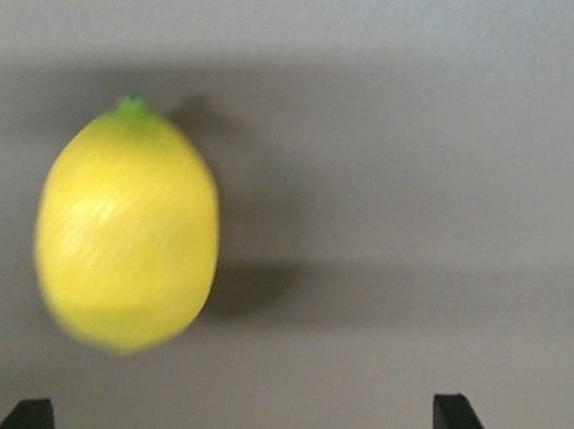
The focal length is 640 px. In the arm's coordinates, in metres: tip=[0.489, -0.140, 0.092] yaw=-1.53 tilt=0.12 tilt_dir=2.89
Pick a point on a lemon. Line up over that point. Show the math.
Lemon: pixel (126, 219)
Going straight down, the gripper lands at: (265, 274)
Error right in the picture: about -0.038 m
Error up in the picture: about 0.038 m
Picture right, in the arm's axes = (cos(yaw), sin(yaw)) = (cos(-1.53), sin(-1.53)) = (0.041, -0.999)
Picture up, in the arm's axes = (-sin(yaw), cos(yaw)) = (0.999, 0.041)
Move = error right * picture right + error up * picture up = -0.038 * (0.041, -0.999) + 0.038 * (0.999, 0.041) = (0.036, 0.040) m
New position = tip + move = (0.489, -0.140) + (0.036, 0.040) = (0.525, -0.100) m
Distance to move = sqrt(0.036^2 + 0.040^2) = 0.054 m
Lined up before the move (within 0.02 m)? 0.054 >= 0.02, so no
